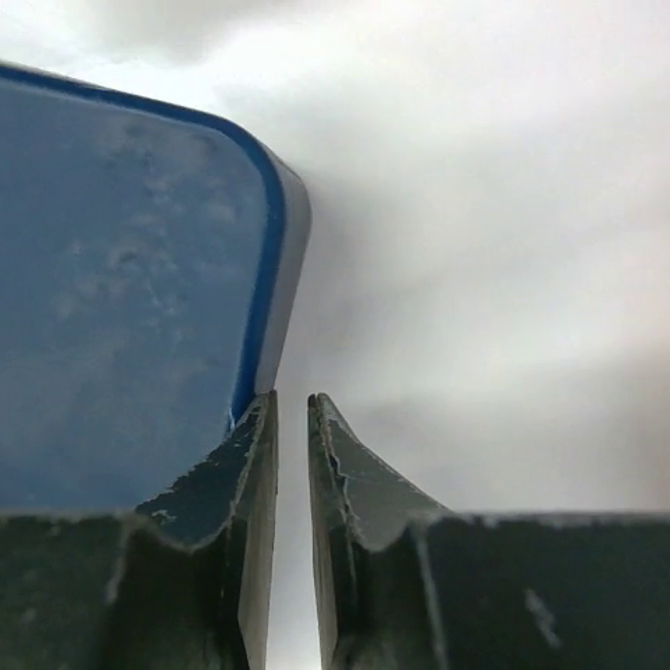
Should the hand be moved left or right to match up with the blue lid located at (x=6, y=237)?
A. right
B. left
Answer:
B. left
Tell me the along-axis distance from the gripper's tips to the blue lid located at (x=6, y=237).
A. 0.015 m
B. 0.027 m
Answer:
B. 0.027 m
